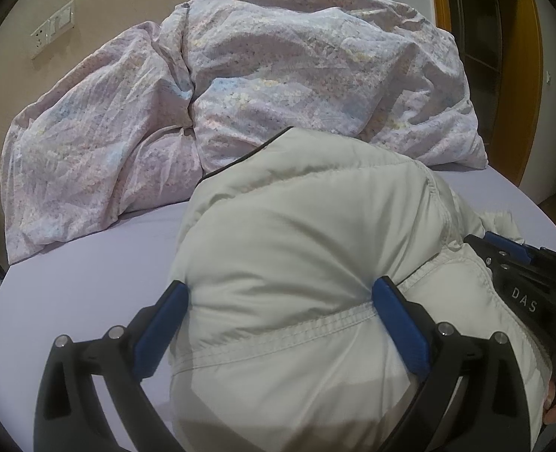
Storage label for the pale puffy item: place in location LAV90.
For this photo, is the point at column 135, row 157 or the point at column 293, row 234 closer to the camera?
The point at column 293, row 234
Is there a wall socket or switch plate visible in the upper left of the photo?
Yes, a plate is visible on the wall in the upper left.
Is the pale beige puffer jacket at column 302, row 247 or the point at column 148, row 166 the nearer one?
The pale beige puffer jacket at column 302, row 247
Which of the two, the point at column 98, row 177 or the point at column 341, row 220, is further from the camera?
The point at column 98, row 177
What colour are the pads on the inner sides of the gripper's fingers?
Blue
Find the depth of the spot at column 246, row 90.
280 millimetres
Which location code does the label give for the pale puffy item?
LAV90
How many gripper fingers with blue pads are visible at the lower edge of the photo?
There are two gripper fingers visible at the lower edge.
